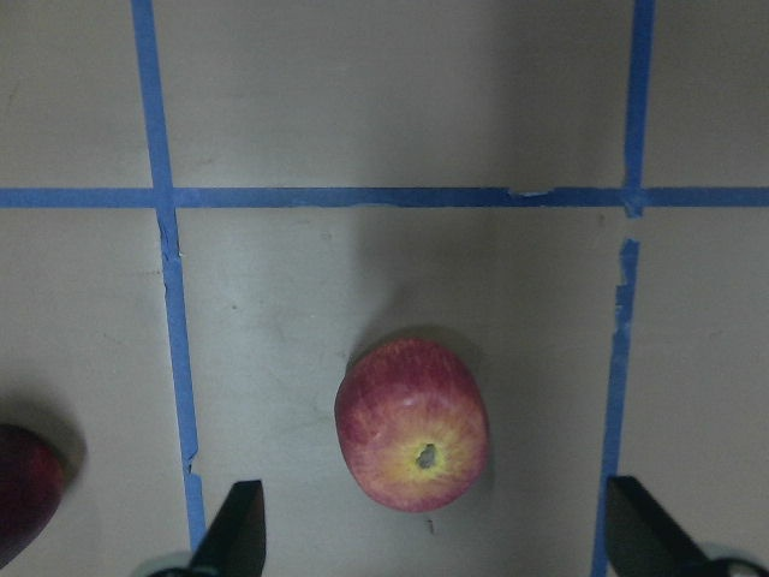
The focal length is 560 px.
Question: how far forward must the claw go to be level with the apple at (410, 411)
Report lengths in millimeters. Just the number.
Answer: 84

